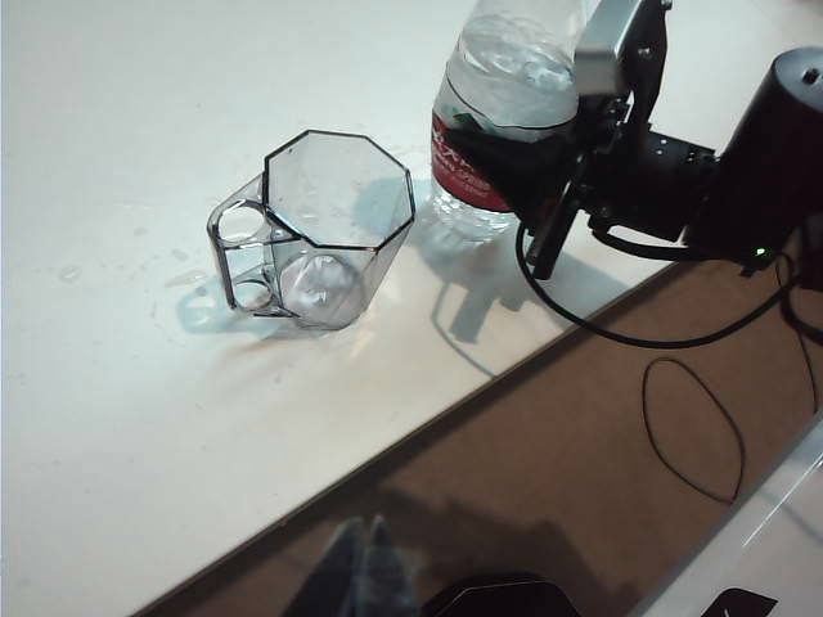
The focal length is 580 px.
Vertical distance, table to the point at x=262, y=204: 3.8 inches
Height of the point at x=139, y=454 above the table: 0.0 inches
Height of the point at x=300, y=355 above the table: 0.0 inches
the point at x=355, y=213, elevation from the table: 1.9 inches
